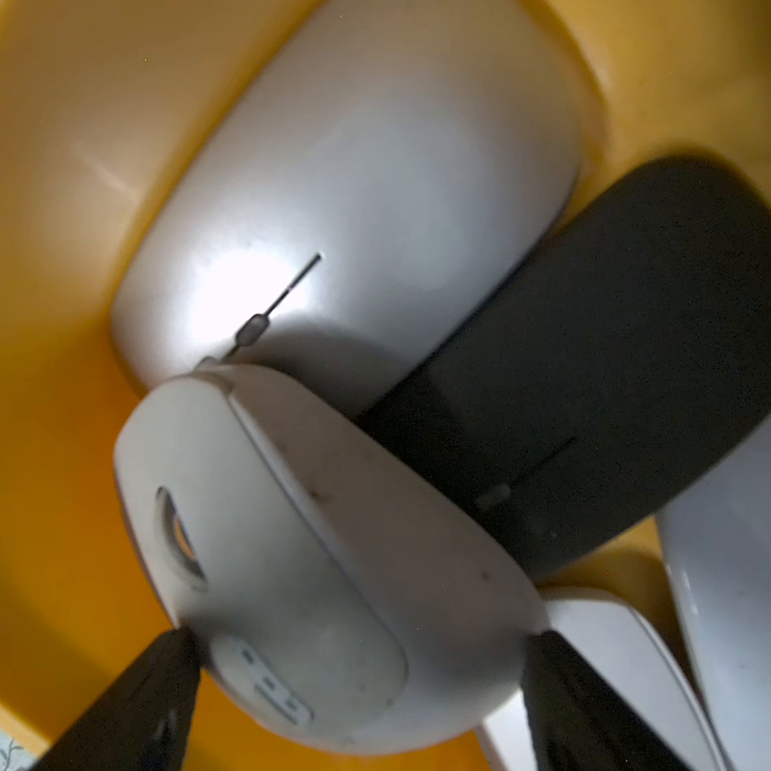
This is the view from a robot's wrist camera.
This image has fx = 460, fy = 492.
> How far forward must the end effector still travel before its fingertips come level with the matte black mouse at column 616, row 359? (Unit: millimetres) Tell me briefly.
About 24 millimeters along the axis.
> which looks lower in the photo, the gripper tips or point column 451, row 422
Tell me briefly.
In the photo, the gripper tips appear lower than point column 451, row 422.
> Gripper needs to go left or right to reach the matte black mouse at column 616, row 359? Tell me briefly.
Should be right.
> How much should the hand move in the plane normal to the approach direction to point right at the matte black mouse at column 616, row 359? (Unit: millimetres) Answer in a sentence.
Move 49 millimeters to the right and 52 millimeters up.
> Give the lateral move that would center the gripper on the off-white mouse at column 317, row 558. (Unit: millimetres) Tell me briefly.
From here, 9 millimeters to the left.
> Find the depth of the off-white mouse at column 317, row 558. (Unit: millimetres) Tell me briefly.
Depth: 79 millimeters.
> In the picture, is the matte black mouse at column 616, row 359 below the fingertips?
No.
